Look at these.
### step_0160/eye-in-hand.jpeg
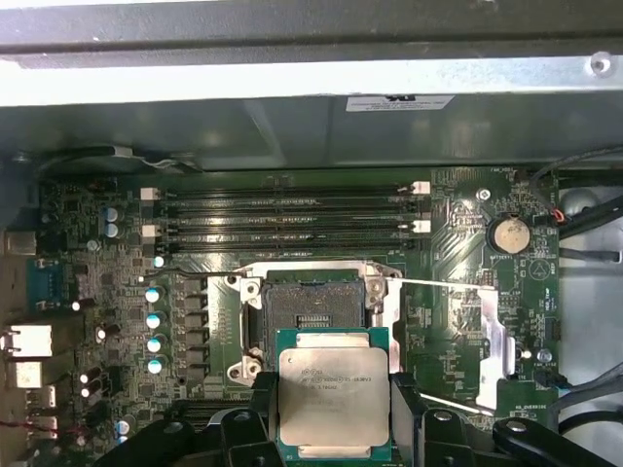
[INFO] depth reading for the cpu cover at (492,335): 0.178 m
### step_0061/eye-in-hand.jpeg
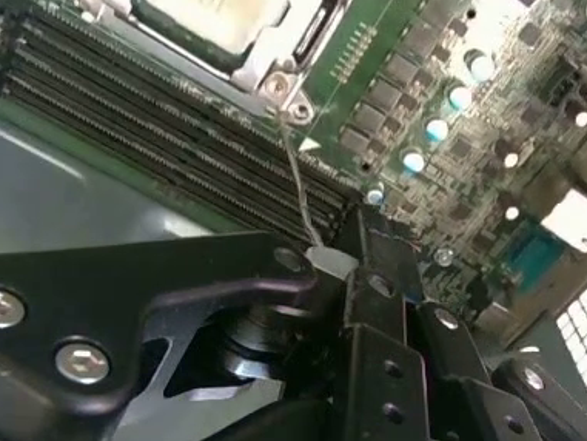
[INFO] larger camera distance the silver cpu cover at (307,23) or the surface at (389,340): the silver cpu cover at (307,23)
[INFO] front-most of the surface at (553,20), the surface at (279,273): the surface at (279,273)
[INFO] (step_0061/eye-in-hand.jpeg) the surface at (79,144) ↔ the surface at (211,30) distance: 0.072 m
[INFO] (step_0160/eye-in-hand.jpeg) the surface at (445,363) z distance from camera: 0.225 m
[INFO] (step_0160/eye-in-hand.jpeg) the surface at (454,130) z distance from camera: 0.147 m
